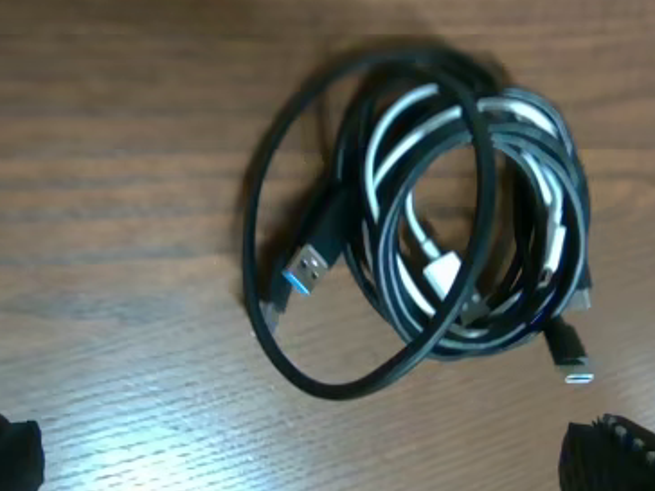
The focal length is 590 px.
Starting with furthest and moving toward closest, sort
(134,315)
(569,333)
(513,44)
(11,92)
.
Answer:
(513,44) > (569,333) > (134,315) > (11,92)

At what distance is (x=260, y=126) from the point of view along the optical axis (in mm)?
207

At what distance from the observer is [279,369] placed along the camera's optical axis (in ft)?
0.688

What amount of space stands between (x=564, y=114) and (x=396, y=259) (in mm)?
121

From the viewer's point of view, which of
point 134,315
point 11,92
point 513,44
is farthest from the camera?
point 513,44

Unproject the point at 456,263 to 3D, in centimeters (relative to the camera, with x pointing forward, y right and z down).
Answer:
(22.3, 4.8, 0.7)

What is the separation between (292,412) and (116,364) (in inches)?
2.73

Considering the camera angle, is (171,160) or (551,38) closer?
(171,160)

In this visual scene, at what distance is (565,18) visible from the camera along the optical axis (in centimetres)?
26.2

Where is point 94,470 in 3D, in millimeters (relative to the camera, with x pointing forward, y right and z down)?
(194, -79, 76)

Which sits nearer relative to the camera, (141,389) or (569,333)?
(141,389)

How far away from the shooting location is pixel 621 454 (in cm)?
9.0

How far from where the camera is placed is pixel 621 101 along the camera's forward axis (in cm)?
28.1

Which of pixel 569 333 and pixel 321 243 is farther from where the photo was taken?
pixel 569 333

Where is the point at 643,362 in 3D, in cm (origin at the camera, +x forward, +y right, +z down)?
(30.6, 16.2, 6.0)

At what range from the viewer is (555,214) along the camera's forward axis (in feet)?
0.752

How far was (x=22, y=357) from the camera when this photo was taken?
7.15 inches

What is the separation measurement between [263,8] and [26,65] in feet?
0.265

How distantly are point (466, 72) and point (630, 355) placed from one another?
0.172 metres

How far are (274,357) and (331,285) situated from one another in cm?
3.7

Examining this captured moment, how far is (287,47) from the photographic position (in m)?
0.209

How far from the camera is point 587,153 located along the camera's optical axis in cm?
27.5

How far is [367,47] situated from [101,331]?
141 mm
